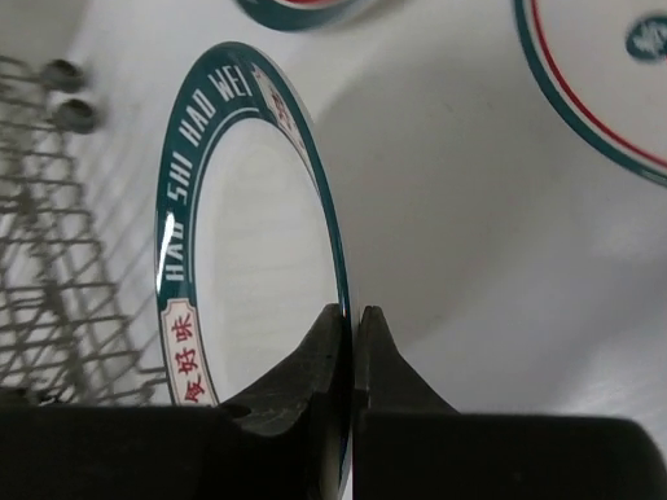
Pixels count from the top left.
### Identify the one closer to the camera: the surface at (167, 356) or the surface at (78, 83).
surface at (167, 356)

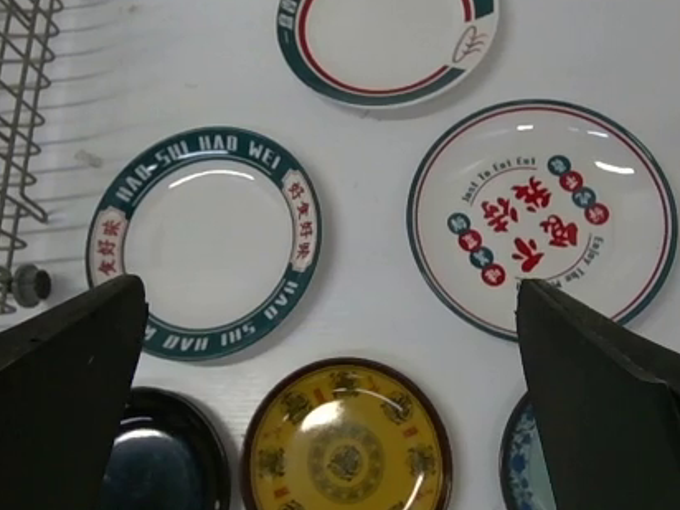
### Identify the one closer to the camera: the surface at (70, 68) or the surface at (235, 377).
surface at (235, 377)

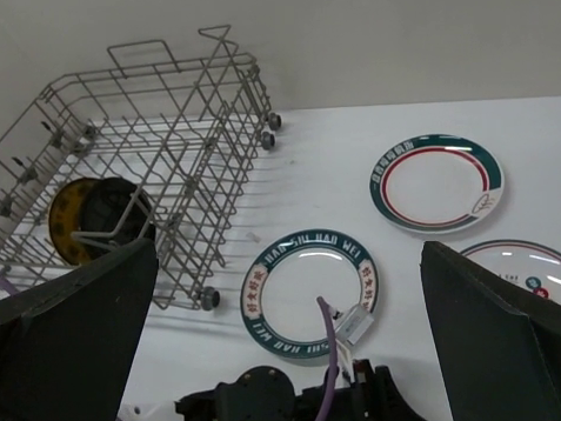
### Identify the one closer to the camera: the surface at (360, 93) or the surface at (445, 52).
surface at (445, 52)

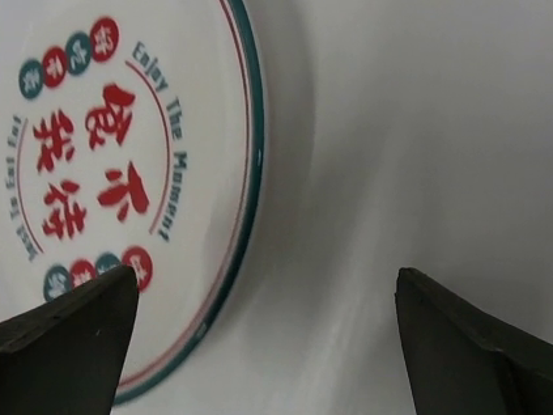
### Identify the one closer to the camera: the surface at (416, 176) or the surface at (157, 101).
surface at (416, 176)

